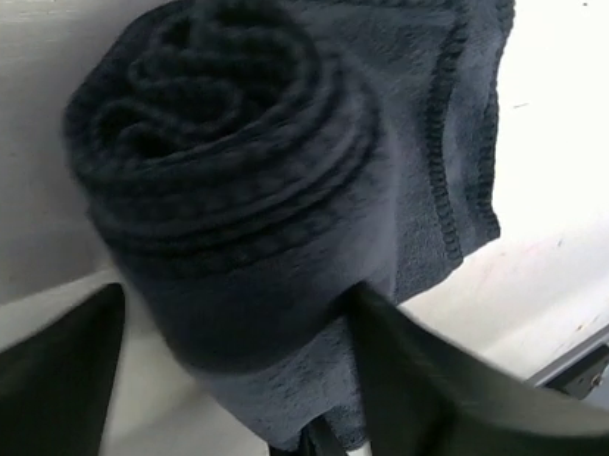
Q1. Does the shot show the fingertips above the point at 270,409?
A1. yes

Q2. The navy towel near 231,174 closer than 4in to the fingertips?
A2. yes

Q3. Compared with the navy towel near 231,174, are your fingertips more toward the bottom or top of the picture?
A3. bottom

